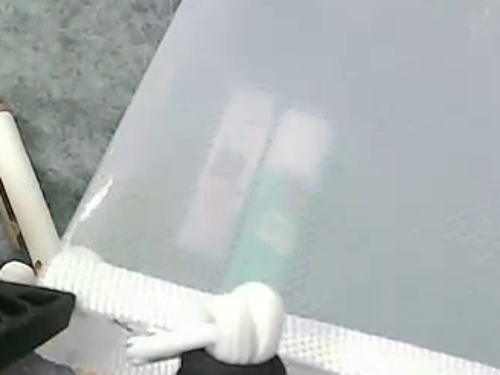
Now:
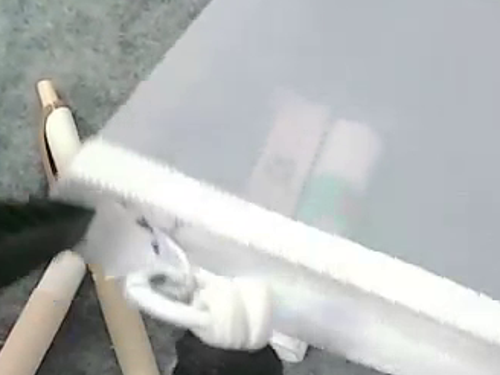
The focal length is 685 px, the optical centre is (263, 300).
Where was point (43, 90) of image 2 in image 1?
out of view
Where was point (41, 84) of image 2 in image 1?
out of view
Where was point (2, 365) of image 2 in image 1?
out of view
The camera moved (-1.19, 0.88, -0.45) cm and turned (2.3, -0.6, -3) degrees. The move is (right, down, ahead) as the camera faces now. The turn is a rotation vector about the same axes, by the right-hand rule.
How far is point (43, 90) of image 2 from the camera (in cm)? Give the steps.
In image 1: out of view, so can't triangulate
Estimated depth ≈ 24.1 cm
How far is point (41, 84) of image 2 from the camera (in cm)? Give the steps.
In image 1: out of view, so can't triangulate
Estimated depth ≈ 24.2 cm
